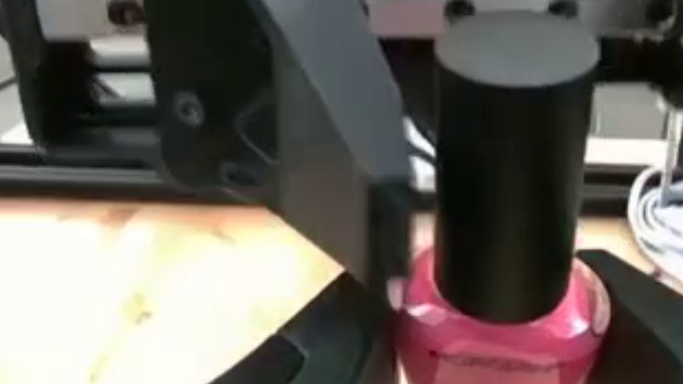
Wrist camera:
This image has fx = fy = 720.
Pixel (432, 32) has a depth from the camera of 14cm.
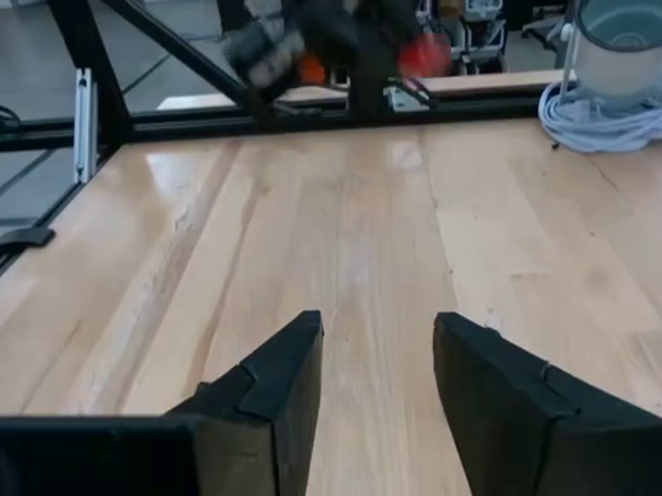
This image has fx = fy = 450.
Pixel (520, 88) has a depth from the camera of 62cm.
